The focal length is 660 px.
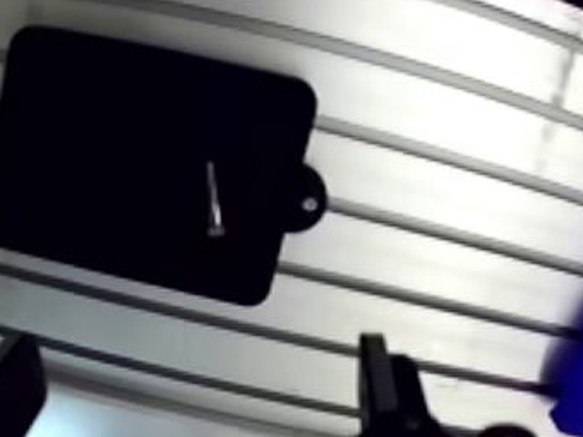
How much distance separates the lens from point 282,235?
421 mm

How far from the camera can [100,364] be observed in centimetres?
46.4

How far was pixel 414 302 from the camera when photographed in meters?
0.45

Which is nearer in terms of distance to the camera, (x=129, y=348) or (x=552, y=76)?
(x=552, y=76)

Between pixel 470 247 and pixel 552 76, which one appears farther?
pixel 470 247

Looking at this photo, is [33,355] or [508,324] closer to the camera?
[33,355]

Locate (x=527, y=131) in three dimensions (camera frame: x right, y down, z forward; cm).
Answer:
(15.5, -6.0, 41.3)

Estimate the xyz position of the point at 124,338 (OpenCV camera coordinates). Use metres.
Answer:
(-0.121, 0.085, 0.457)

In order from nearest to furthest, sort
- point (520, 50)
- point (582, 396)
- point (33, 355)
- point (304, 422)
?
1. point (33, 355)
2. point (520, 50)
3. point (582, 396)
4. point (304, 422)

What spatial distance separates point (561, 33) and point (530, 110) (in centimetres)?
5.7

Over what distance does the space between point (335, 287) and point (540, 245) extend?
147 millimetres

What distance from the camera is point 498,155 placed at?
1.371 ft

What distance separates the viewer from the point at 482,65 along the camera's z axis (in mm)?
402

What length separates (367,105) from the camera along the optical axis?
41.0 cm

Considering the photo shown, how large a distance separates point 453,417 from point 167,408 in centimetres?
21.7

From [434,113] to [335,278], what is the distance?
5.14 inches

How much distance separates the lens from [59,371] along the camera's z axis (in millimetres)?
470

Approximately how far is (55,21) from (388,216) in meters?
0.26

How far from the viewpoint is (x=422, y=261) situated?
439 mm

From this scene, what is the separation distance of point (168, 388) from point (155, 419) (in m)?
0.03

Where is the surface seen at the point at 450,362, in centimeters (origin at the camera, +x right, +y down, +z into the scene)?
(11.6, 10.5, 46.4)

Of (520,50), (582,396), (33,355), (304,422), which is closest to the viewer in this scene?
(33,355)

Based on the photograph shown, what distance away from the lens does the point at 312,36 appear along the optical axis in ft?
1.32
